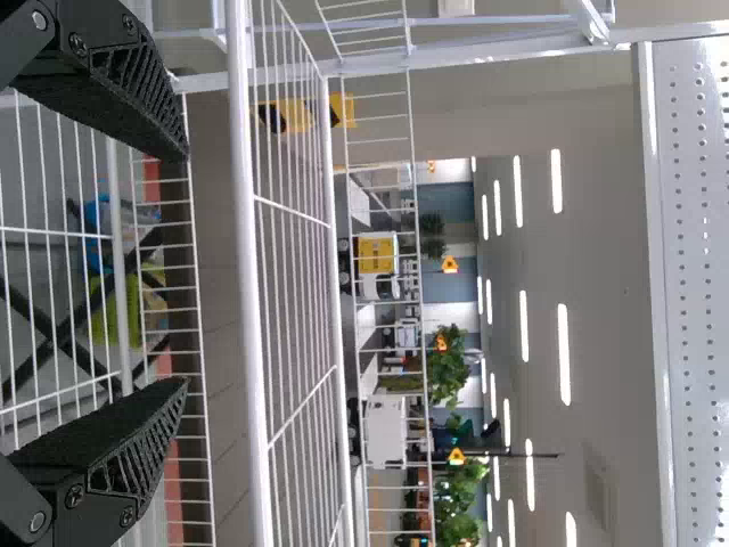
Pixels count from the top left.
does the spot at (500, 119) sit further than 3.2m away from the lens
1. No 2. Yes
1
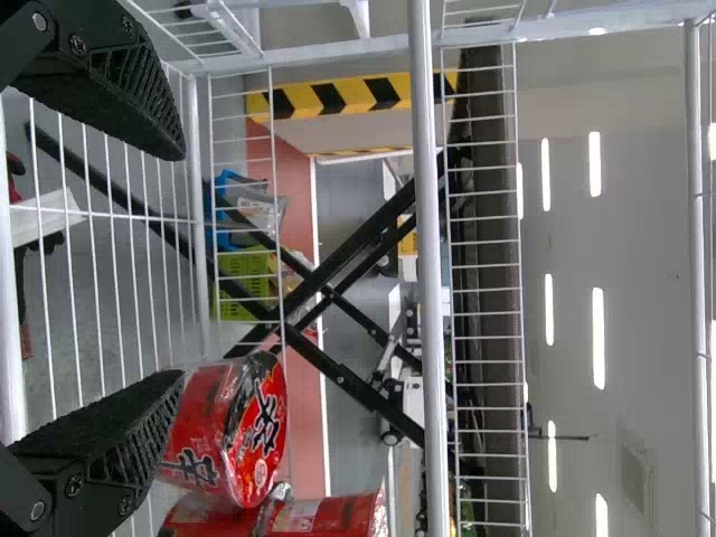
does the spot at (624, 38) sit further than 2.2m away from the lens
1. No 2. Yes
1
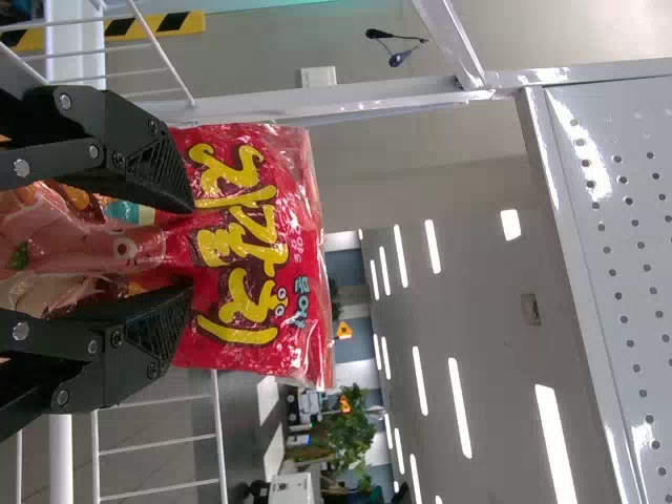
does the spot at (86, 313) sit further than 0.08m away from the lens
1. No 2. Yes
2
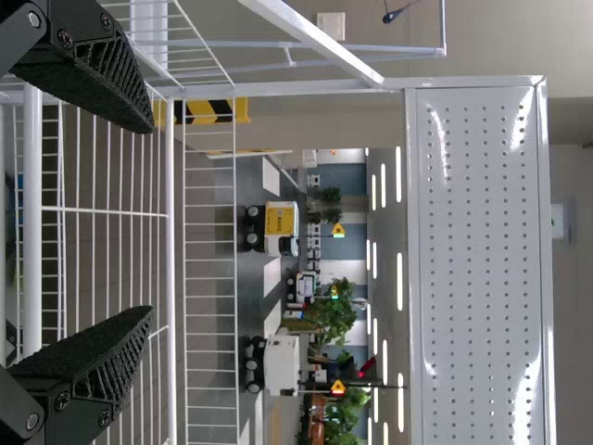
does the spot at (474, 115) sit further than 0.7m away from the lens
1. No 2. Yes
1
